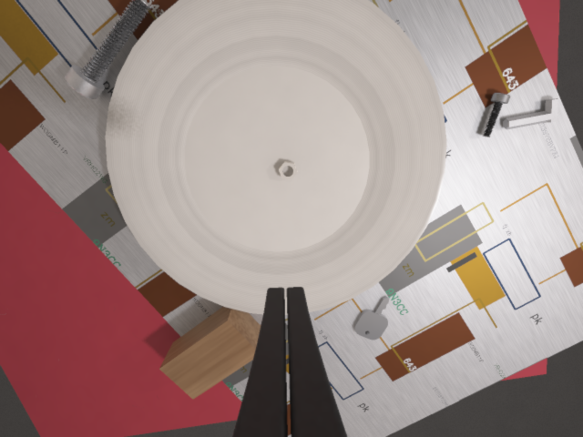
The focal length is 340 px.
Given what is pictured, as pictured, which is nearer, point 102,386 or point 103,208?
point 103,208

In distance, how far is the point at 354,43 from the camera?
232 millimetres

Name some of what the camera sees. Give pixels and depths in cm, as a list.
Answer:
- hex key [535,116]: 25.1 cm
- plate [262,112]: 25.4 cm
- block [211,350]: 28.4 cm
- bolt [106,52]: 23.2 cm
- nut [288,176]: 26.4 cm

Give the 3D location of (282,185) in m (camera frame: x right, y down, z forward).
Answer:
(-0.007, -0.027, 0.271)

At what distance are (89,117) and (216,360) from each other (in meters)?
0.219

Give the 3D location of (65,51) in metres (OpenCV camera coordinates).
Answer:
(-0.165, -0.122, 0.246)

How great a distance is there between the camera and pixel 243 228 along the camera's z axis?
11.13 inches

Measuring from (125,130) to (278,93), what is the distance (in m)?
0.116

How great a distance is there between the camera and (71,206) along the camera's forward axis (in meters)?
0.282

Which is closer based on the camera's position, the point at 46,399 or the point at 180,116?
the point at 180,116

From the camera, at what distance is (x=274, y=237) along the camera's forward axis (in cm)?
28.5

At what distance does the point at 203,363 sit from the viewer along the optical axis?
0.944 ft

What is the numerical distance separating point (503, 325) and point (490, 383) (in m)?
0.067

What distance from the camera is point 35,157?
27.0cm

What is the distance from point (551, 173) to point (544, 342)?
0.164m

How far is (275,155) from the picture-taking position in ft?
0.866

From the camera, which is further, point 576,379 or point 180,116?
point 576,379

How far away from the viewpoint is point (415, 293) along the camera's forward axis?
305 mm
